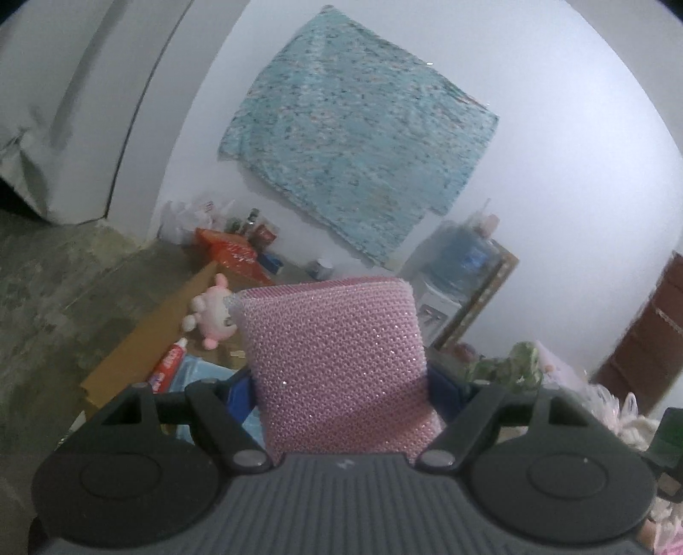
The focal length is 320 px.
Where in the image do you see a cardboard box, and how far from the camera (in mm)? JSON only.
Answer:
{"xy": [141, 342], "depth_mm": 369}

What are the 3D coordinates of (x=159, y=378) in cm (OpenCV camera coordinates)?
(-28.1, 13.5, 40.8)

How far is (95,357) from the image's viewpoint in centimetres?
74.1

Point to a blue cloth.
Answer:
(201, 376)

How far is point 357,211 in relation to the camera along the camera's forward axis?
5.978 ft

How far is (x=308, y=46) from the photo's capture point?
1389 mm

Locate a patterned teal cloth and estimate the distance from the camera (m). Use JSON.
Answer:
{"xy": [354, 150], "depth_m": 1.666}

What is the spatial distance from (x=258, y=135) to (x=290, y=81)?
1.192 ft

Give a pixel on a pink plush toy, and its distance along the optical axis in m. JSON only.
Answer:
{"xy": [214, 316], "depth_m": 0.520}

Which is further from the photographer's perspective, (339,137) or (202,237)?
(339,137)

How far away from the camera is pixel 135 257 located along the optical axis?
1199mm

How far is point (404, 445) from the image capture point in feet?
0.376

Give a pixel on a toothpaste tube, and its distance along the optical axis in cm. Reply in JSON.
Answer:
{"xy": [169, 369], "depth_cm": 43.0}

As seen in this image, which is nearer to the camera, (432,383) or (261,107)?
(432,383)

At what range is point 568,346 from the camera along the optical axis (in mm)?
2157

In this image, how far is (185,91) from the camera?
101.9 centimetres

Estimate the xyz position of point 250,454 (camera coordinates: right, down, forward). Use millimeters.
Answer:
(-21, 36, 61)

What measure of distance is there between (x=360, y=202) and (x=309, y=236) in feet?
1.230

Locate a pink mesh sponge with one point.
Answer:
[337,363]

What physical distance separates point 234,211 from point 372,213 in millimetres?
836

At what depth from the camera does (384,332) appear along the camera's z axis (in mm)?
120

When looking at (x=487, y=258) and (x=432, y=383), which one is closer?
(x=432, y=383)

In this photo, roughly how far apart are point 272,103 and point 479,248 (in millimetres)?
1421
